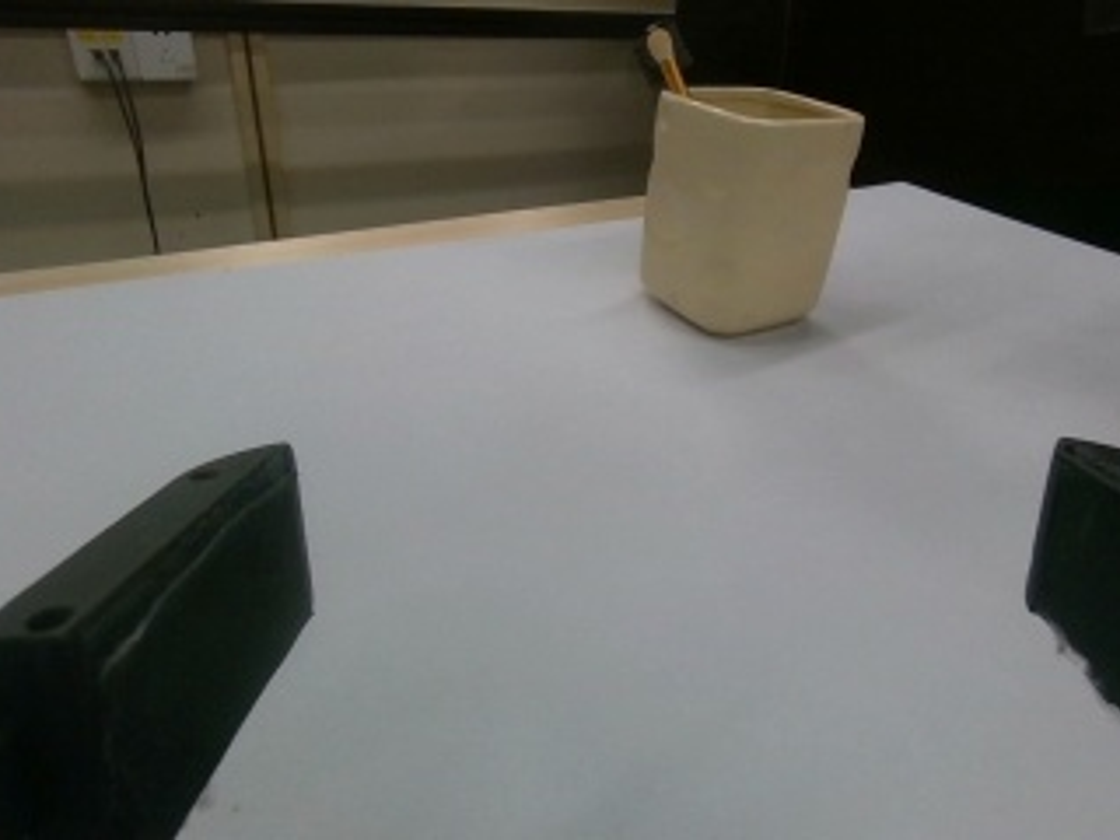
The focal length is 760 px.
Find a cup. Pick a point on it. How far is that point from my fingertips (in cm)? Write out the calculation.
Where the fingertips would meet: pixel (657, 471), depth: about 11.4 cm
Cup: pixel (747, 208), depth: about 35.7 cm
Forward = object depth - fingertip depth = 35.7 - 11.4 = 24.3 cm
Right of the fingertips: about 6.3 cm
Down from the fingertips: about -10.8 cm
Total distance = sqrt(forward^2 + right^2 + down^2) = sqrt(24.3^2 + 6.3^2 + (-10.8)^2) = 27.3 cm
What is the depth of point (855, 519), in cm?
28.0
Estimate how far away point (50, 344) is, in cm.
33.7
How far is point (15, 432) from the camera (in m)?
0.283
